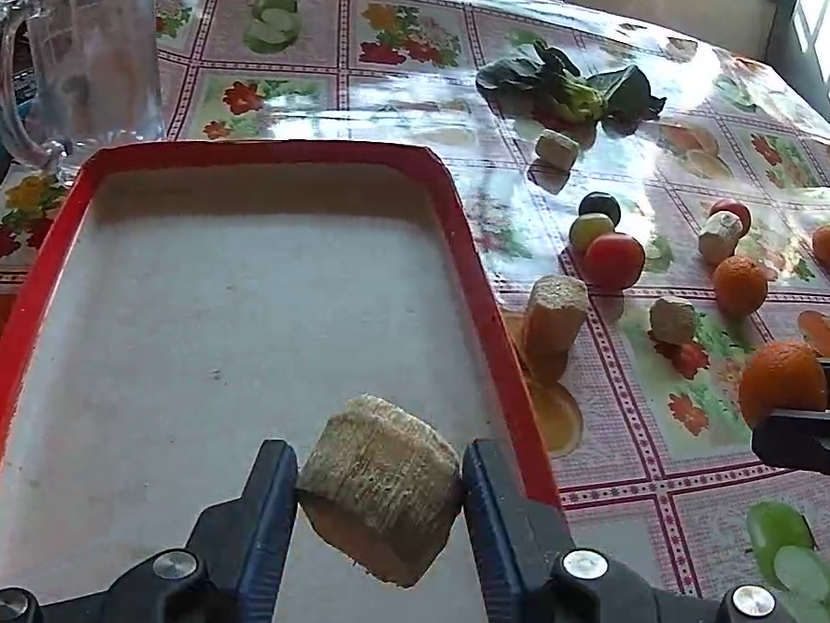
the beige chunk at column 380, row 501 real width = 0.034 m.
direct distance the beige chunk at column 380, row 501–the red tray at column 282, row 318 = 0.164 m.
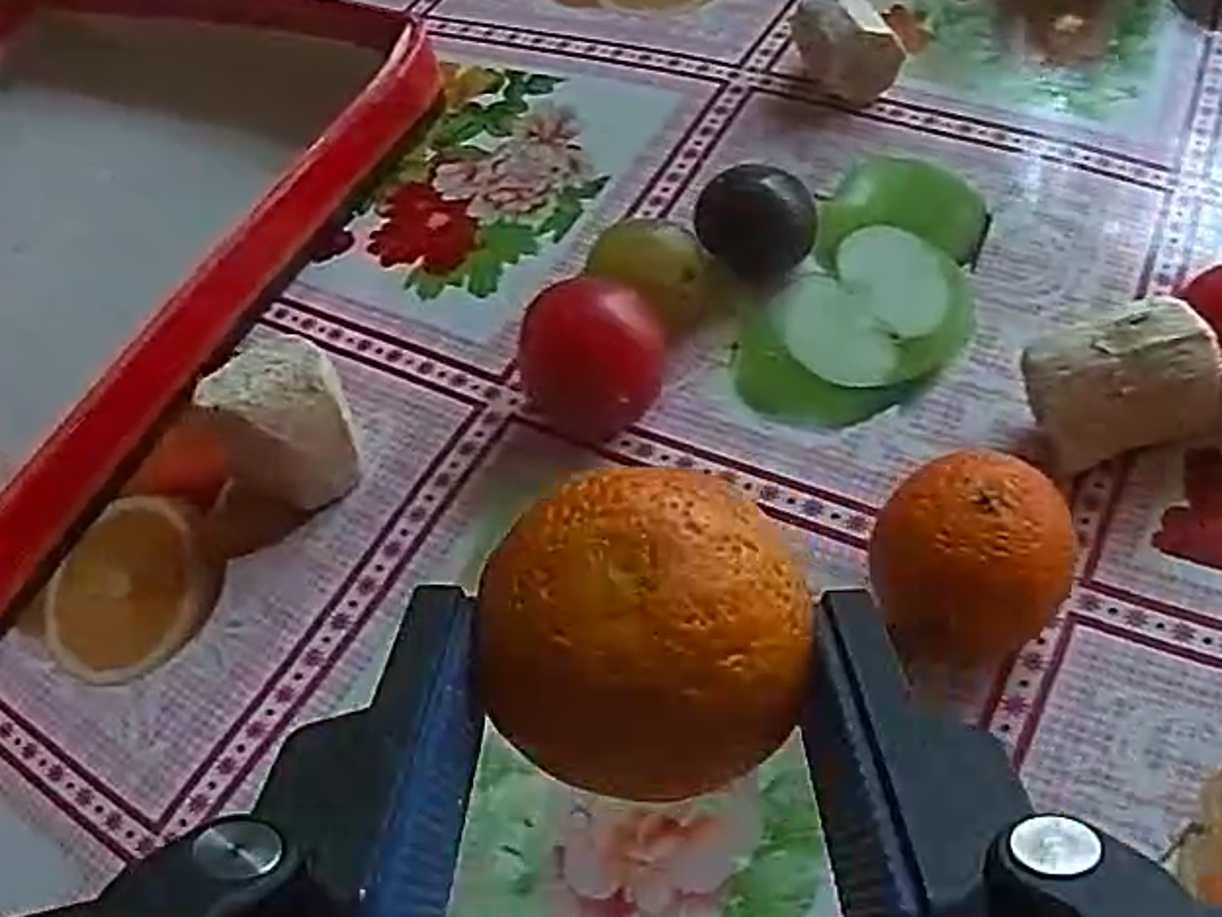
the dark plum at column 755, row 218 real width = 0.028 m.
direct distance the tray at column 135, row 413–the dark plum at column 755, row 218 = 0.146 m.
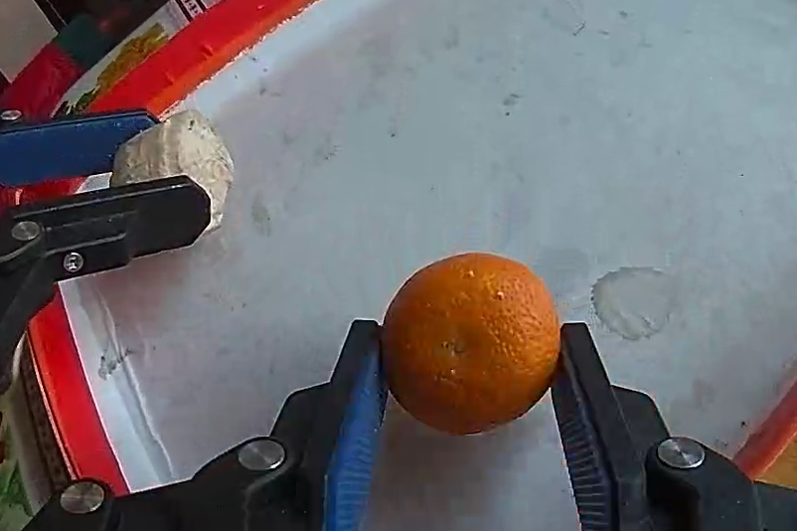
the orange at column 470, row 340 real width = 0.033 m.
